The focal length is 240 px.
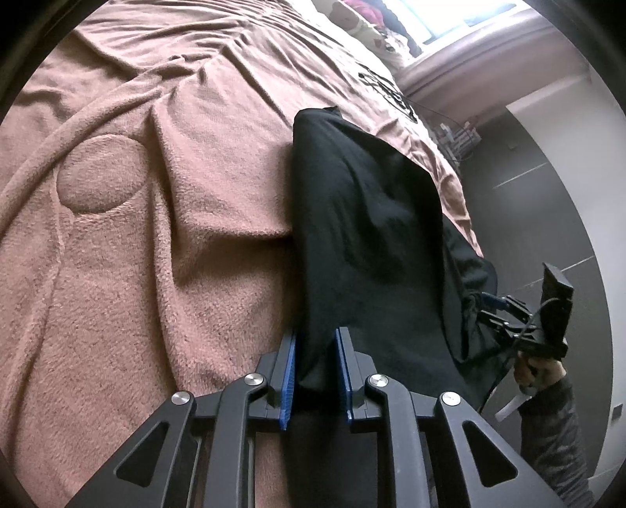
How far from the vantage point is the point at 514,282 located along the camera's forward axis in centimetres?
109.5

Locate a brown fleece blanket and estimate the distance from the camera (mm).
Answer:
(156, 195), 92 mm

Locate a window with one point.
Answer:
(449,15)

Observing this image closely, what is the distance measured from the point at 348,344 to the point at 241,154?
0.426 feet

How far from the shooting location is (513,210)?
1126 millimetres

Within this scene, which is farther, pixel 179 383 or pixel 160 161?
pixel 160 161

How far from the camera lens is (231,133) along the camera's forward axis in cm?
13.9

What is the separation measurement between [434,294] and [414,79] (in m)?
1.514

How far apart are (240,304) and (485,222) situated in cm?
171.0

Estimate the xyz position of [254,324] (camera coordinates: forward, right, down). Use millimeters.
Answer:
(110, -28, 26)

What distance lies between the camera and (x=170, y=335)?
0.261 feet

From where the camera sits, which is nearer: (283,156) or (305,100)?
(283,156)

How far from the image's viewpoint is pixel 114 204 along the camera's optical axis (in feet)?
0.257

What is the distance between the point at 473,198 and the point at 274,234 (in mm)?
1761

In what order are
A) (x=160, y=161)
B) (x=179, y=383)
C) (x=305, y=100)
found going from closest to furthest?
(x=179, y=383) < (x=160, y=161) < (x=305, y=100)

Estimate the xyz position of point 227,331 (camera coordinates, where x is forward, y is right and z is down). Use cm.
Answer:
(10.0, -3.8, 2.7)

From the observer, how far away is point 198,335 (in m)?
0.090

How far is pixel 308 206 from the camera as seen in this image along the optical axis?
0.436 ft

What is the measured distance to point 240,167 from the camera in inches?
5.30
